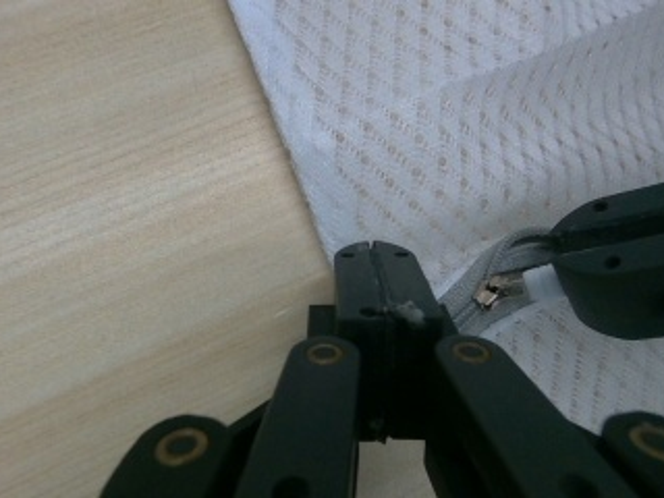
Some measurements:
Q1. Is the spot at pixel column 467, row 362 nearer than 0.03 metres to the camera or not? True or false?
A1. False.

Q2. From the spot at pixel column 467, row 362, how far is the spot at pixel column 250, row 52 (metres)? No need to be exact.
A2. Best guess: 0.10 metres.

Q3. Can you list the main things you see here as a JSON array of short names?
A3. ["white mesh fabric", "grey zipper", "metal zipper slider", "black gripper", "second black gripper", "light wood-grain surface"]

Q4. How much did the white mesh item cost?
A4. Can't tell from the photo.

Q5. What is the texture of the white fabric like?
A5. The white fabric is a mesh with lots of small holes arranged in rows.

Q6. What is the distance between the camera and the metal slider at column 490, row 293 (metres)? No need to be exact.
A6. Close to 0.10 metres.

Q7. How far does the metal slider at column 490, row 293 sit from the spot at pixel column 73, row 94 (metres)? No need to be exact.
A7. Around 0.11 metres, point to point.

